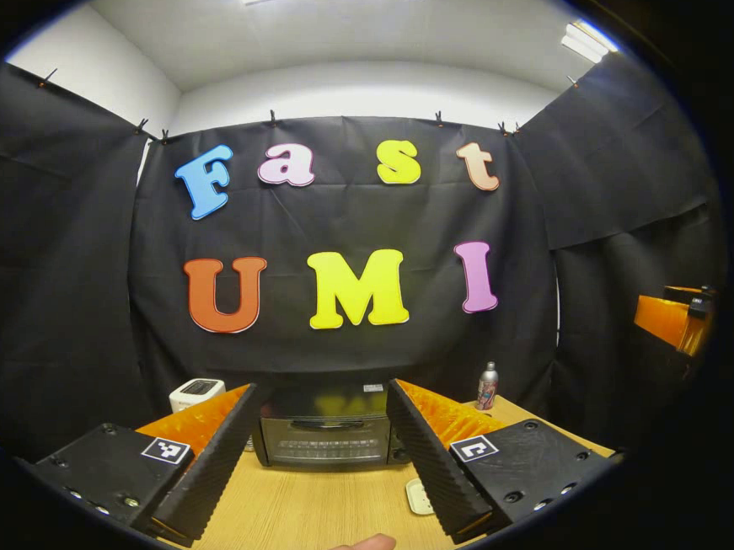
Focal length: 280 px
Is it the case that the spot at pixel (277, 78) lies farther from the camera than the spot at pixel (554, 296)? Answer: Yes.
Say how much deeper the spot at pixel (481, 128) sits than the spot at pixel (421, 319). (Unit: inches) Round it. Answer: 7 inches.
Let me know the depth of the spot at pixel (303, 313). (Unit: inches) Round it. Answer: 31 inches.
What distance is the spot at pixel (376, 441) from the camera at? (Unit: inches) Round it. Answer: 16 inches.
